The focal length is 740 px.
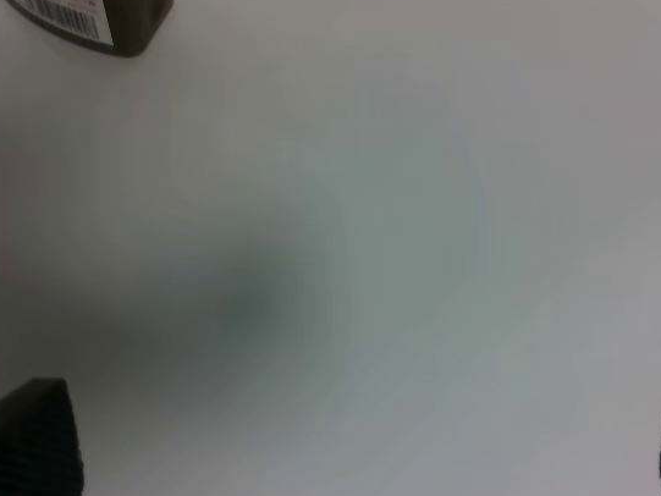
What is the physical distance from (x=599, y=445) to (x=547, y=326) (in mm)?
43

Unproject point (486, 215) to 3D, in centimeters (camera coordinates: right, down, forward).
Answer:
(5.8, -1.2, 27.5)

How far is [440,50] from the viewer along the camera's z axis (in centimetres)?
30.0

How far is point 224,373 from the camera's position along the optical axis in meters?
0.236

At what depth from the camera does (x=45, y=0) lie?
0.251 m

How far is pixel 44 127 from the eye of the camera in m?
0.259

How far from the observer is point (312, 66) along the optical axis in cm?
28.7

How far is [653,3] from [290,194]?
19.1cm

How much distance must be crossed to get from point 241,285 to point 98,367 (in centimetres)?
5.1

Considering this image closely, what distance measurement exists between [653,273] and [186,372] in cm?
17.4

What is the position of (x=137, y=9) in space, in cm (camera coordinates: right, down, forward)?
(-6.3, -7.8, 24.8)

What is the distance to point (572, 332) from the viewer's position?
0.262 meters

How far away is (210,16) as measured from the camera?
11.33 inches

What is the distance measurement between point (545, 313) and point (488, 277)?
0.94 inches

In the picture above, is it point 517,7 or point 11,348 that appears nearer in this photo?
point 11,348

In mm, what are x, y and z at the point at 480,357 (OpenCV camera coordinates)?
(51, 37, 253)

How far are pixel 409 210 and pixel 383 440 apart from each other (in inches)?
3.27

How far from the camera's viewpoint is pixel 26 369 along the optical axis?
228 millimetres

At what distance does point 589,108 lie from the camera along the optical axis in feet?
0.990
